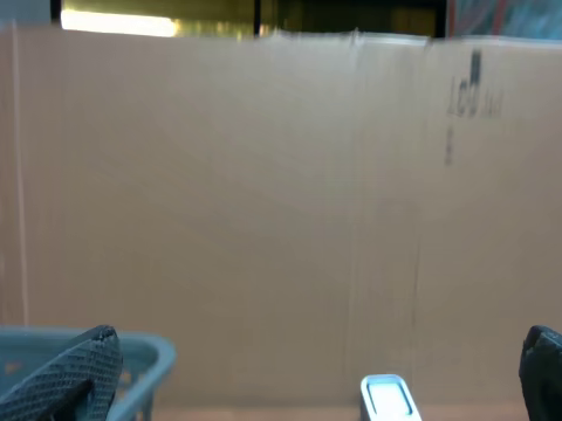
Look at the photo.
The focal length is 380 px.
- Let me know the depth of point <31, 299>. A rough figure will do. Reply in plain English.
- I'd estimate 33 in.
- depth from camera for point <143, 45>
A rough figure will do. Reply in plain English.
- Maybe 30 in.
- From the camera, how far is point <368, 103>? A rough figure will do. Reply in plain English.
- Approximately 29 in.
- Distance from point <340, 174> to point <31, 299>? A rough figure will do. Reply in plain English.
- approx 27 in
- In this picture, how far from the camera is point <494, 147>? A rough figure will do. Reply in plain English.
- It's about 29 in away.
